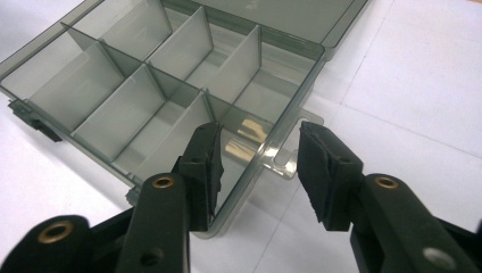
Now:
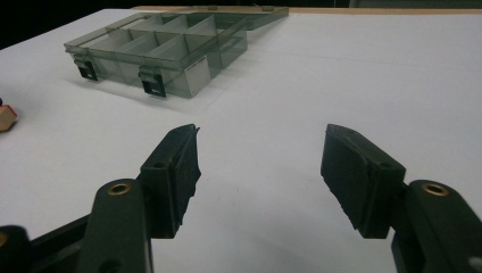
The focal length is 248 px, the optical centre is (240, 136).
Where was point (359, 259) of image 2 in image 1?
out of view
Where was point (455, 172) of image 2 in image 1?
out of view
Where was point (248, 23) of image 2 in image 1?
[324, 54]
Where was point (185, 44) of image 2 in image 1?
[209, 107]
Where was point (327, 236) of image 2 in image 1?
out of view
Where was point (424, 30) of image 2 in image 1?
out of view
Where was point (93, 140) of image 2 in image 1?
out of view
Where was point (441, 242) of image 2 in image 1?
on the gripper
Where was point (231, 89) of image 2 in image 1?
[290, 217]
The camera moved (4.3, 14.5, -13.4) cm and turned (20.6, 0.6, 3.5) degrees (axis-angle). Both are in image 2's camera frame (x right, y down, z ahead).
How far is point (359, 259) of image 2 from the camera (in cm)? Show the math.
In image 1: out of view, so can't triangulate
Depth ≈ 12.3 cm
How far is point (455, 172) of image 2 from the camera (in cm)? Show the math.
In image 1: out of view, so can't triangulate
Depth ≈ 15.3 cm
